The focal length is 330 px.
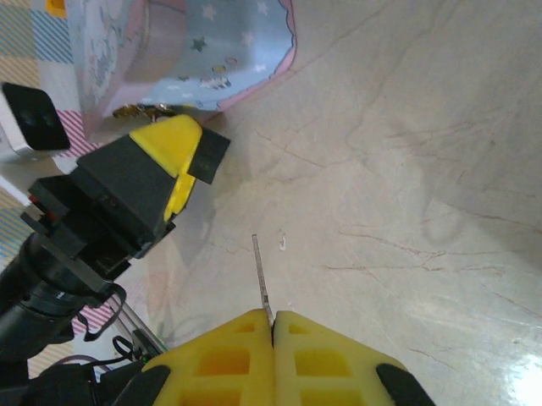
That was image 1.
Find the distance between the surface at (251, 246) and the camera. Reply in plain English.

Roughly 22 centimetres from the viewpoint.

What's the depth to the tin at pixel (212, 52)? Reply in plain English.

About 14 centimetres from the camera.

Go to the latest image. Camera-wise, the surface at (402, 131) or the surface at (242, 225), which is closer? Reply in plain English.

The surface at (402, 131) is the nearer one.

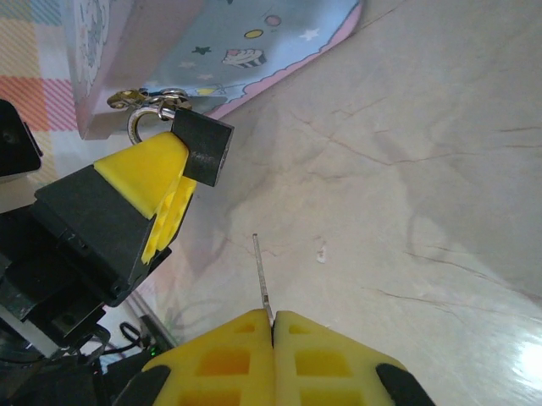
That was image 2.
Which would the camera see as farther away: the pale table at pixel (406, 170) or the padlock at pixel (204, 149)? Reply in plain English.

Looks like the padlock.

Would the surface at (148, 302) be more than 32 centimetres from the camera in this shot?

yep

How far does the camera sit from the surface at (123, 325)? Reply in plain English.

Roughly 46 centimetres from the viewpoint.

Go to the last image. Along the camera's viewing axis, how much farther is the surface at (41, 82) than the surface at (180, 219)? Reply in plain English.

The surface at (41, 82) sits 37 centimetres further back.

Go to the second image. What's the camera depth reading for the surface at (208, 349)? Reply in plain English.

Roughly 7 centimetres.

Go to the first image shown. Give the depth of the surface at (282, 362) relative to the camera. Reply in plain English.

I'd estimate 6 centimetres.

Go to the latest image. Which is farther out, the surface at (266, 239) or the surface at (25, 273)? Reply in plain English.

The surface at (266, 239) is deeper.

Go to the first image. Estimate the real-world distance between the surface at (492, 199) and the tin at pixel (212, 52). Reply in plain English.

Looks like 12 centimetres.

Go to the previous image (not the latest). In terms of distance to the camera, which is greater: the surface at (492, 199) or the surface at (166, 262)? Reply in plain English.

That's the surface at (166, 262).

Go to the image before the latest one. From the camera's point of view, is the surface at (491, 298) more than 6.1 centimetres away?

yep

